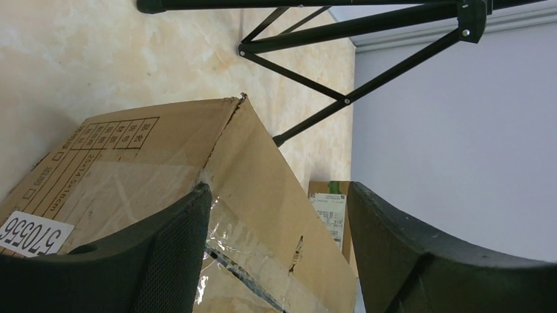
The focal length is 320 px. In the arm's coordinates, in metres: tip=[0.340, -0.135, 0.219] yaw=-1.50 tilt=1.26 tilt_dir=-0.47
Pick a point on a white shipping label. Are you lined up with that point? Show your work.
White shipping label: at (32, 235)
Spot straight below the gripper: (234, 188)
Gap right in the image ≈ -0.043 m
Gap up in the image ≈ -0.029 m
Image right, in the arm's axes = (cos(yaw), sin(yaw)) = (cos(-1.50), sin(-1.50)) = (0.071, -0.997)
Image up, in the arm's axes = (-sin(yaw), cos(yaw)) = (0.997, 0.071)
Move = gap right × image right + gap up × image up = -0.043 × (0.071, -0.997) + (-0.029) × (0.997, 0.071) = (-0.032, 0.041) m
Goal = tip + move = (0.340, -0.135) + (-0.032, 0.041) = (0.308, -0.094) m
Distance to move = √((-0.032)² + 0.041²) = 0.052 m
Lined up (within 0.02 m)? 0.052 ≥ 0.02, so no
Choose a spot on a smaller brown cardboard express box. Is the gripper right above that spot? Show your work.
Smaller brown cardboard express box: at (139, 153)
Spot straight below the gripper: (234, 188)
Gap right in the image ≈ -0.015 m
Gap up in the image ≈ 0.019 m
Image right, in the arm's axes = (cos(yaw), sin(yaw)) = (cos(-1.50), sin(-1.50)) = (0.071, -0.997)
Image up, in the arm's axes = (-sin(yaw), cos(yaw)) = (0.997, 0.071)
Move = gap right × image right + gap up × image up = -0.015 × (0.071, -0.997) + 0.019 × (0.997, 0.071) = (0.018, 0.016) m
Goal = tip + move = (0.340, -0.135) + (0.018, 0.016) = (0.358, -0.119) m
Distance to move = √(0.018² + 0.016²) = 0.024 m
Lined up (within 0.02 m)? 0.024 ≥ 0.02, so no
